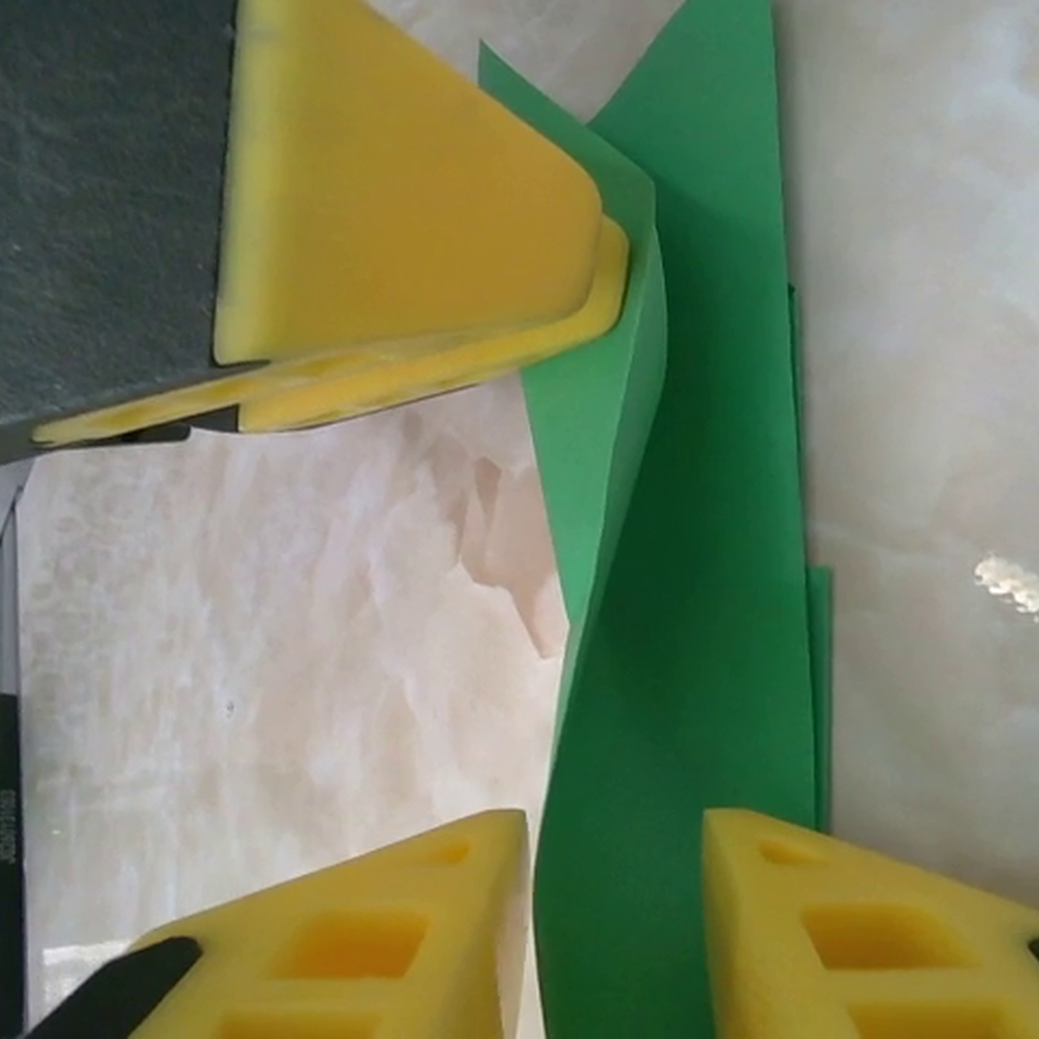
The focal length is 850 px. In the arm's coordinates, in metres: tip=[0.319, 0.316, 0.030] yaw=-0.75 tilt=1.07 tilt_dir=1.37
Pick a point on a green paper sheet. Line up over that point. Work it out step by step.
Green paper sheet: pixel (695, 650)
Going straight down, the gripper lands at: (684, 852)
Gap right in the picture ~ 0.004 m
Gap up in the picture ~ 0.024 m
Picture right, in the arm's axes = (cos(yaw), sin(yaw)) = (cos(-0.75), sin(-0.75)) = (0.732, -0.682)
Picture up, in the arm's axes = (-sin(yaw), cos(yaw)) = (0.682, 0.732)
Move = gap right * picture right + gap up * picture up = 0.004 * (0.732, -0.682) + 0.024 * (0.682, 0.732) = (0.019, 0.015) m
New position = tip + move = (0.319, 0.316) + (0.019, 0.015) = (0.338, 0.331) m
Length of the move = sqrt(0.019**2 + 0.015**2) = 0.024 m
Lined up to begin with (within 0.02 m)? 0.024 >= 0.02, so no
